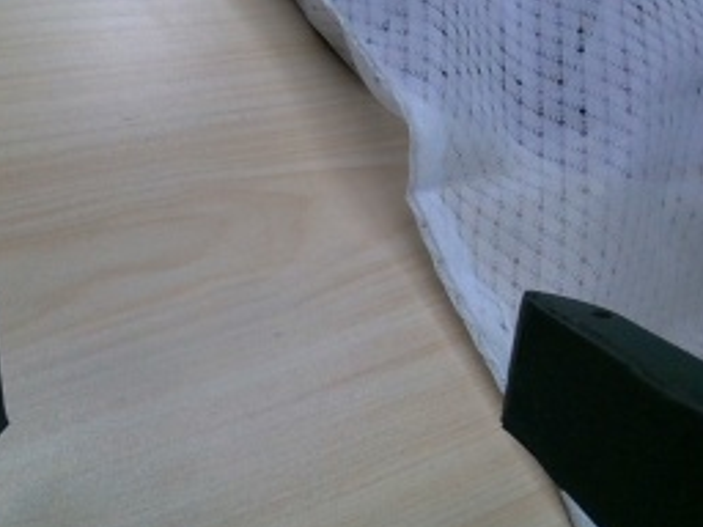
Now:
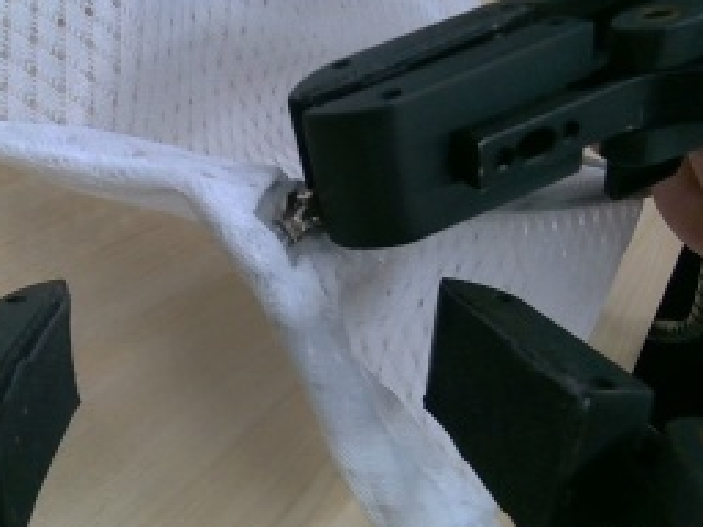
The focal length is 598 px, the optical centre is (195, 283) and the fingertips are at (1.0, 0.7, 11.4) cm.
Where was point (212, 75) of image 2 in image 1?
[677, 247]
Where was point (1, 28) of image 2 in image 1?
[515, 219]
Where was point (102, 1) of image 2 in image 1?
[588, 195]
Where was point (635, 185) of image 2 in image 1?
out of view
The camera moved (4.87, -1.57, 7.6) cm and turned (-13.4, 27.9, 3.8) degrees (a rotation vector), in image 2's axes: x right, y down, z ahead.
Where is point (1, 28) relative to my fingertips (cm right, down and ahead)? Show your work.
In image 1: (515, 219)
Lens distortion: small
Without the rotation = (515, 219) rotated by (13.4, -27.9, -3.8) degrees = (195, 75)
Disparity in x = 195 - 1 = 194 px
Pixels from centre = 195 - 195 = 0 px
Depth = (focal length × move right - pixels from centre × move ahead) / disparity = (598 × 4.87 - 0 × 7.6) / 194 = (2912.26 - 0) / 194 = 2912.26 / 194 = 15.0 cm
Right of the camera = (x - centre x) × depth / focal length = (1 - 195) × 15.0 / 598 = -4.9 cm
Down from the camera = (y - centre y) × depth / focal length = (28 - 283) × 15.0 / 598 = -6.4 cm
From the fingertips = (right, down, depth) - fingertips = (-4.9, -6.4, 15.0) - (1.0, 0.7, 11.4) = (-5.9, -7.1, 3.6) cm
Between the fingers? no
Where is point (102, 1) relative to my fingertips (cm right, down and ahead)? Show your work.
In image 1: (588, 195)
Lens distortion: small
Without the rotation = (588, 195) rotated by (13.4, -27.9, -3.8) degrees = (252, 55)
Disparity in x = 252 - 102 = 150 px
Pixels from centre = 252 - 195 = 57 px
Depth = (focal length × move right - pixels from centre × move ahead) / disparity = (598 × 4.87 - 57 × 7.6) / 150 = (2912.26 - 433.2) / 150 = 2479.06 / 150 = 16.5 cm
Right of the camera = (x - centre x) × depth / focal length = (102 - 195) × 16.5 / 598 = -2.6 cm
Down from the camera = (y - centre y) × depth / focal length = (1 - 283) × 16.5 / 598 = -7.8 cm
From the fingertips = (right, down, depth) - fingertips = (-2.6, -7.8, 16.5) - (1.0, 0.7, 11.4) = (-3.6, -8.5, 5.1) cm
Between the fingers? no
